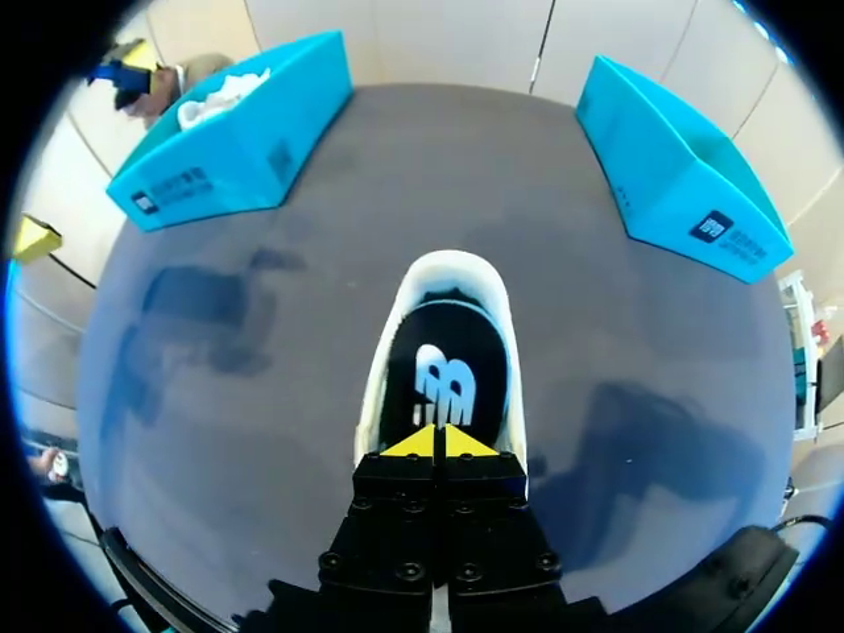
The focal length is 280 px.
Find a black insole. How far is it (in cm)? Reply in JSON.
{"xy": [464, 379], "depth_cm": 11.9}
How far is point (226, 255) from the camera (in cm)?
24.1
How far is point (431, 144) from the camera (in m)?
0.295
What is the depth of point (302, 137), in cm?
26.0
